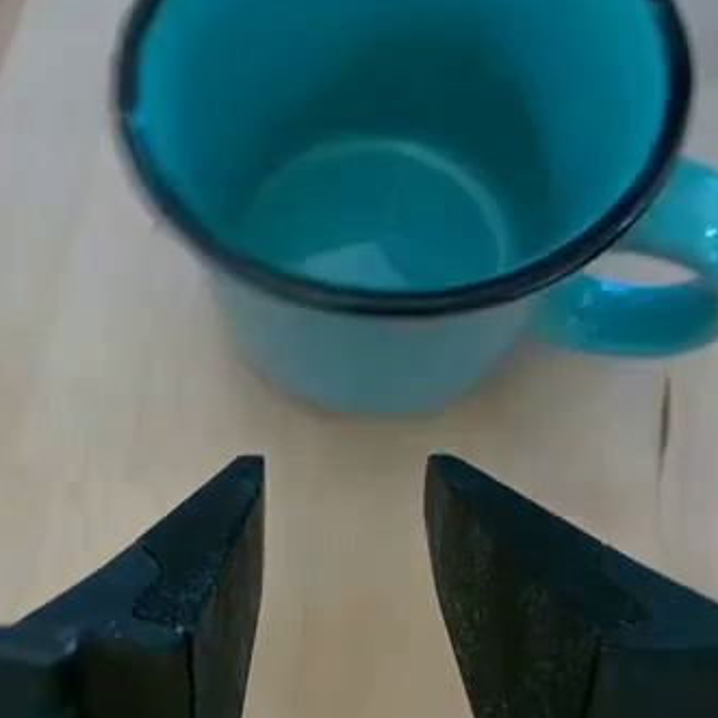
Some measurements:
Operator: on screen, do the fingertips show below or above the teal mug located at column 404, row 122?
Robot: below
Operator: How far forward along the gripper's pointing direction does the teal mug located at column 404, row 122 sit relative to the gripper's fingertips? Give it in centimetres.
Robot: 11.7
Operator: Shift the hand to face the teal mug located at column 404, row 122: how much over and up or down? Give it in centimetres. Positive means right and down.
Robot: (+2.6, -5.0)
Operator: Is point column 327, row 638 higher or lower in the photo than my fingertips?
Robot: lower
